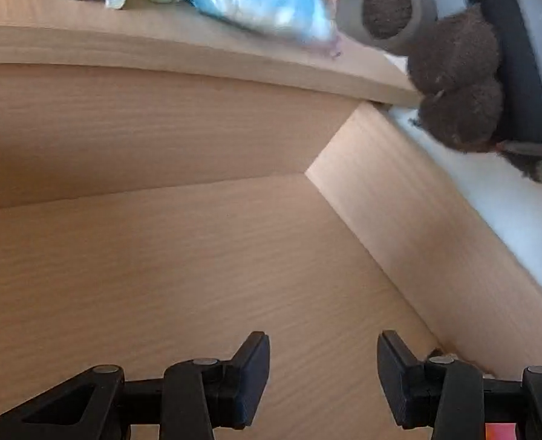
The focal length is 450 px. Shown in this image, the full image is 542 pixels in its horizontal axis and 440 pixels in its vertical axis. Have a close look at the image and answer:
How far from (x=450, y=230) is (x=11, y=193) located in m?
0.298

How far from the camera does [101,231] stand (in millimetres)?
244

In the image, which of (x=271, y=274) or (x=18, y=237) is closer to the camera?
(x=18, y=237)

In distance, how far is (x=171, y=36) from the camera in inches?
6.97

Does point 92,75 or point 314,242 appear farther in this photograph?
point 314,242

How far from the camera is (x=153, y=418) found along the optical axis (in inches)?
3.60

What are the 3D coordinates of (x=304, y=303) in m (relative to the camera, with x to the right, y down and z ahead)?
(0.022, 0.054, 0.292)

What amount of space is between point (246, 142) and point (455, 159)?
0.573ft

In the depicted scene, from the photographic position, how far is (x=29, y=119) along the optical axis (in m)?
0.187

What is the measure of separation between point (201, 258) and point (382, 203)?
160 mm

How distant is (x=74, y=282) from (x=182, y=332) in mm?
62

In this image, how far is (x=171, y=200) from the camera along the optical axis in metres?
0.291

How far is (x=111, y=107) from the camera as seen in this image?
214 millimetres

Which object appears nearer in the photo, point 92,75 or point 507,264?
point 92,75

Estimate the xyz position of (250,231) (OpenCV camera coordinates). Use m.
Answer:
(-0.015, 0.008, 0.314)

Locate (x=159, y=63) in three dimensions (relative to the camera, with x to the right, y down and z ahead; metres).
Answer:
(-0.049, -0.068, 0.186)

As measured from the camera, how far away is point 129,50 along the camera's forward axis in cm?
16.8

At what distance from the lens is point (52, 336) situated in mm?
187

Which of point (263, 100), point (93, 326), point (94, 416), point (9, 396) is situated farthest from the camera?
point (263, 100)

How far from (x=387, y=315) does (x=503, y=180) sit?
0.145 m

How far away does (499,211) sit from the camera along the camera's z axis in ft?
1.102

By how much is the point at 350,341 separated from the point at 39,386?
19.6cm

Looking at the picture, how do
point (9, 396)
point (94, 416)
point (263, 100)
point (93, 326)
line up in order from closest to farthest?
point (94, 416) → point (9, 396) → point (93, 326) → point (263, 100)
